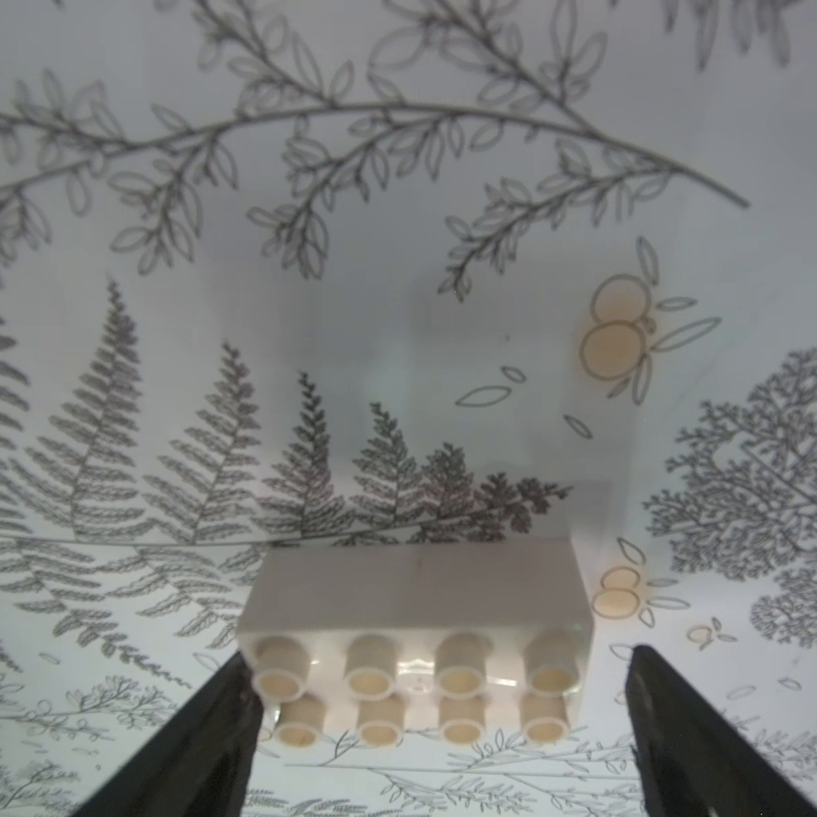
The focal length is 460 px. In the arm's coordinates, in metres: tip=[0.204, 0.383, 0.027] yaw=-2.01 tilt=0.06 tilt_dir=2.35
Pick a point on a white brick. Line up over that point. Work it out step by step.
White brick: pixel (414, 609)
Going straight down, the gripper lands at: (441, 672)
Error right in the picture ~ -0.005 m
Error up in the picture ~ 0.022 m
Picture right, in the arm's axes = (cos(yaw), sin(yaw)) = (cos(-2.01), sin(-2.01)) = (-0.425, -0.905)
Picture up, in the arm's axes = (-sin(yaw), cos(yaw)) = (0.905, -0.425)
Move = error right * picture right + error up * picture up = -0.005 * (-0.425, -0.905) + 0.022 * (0.905, -0.425) = (0.022, -0.005) m
Goal = tip + move = (0.204, 0.383) + (0.022, -0.005) = (0.226, 0.378) m
Length of the move = sqrt(0.022**2 + (-0.005)**2) = 0.023 m
Already lined up (within 0.02 m)? 0.023 >= 0.02, so no
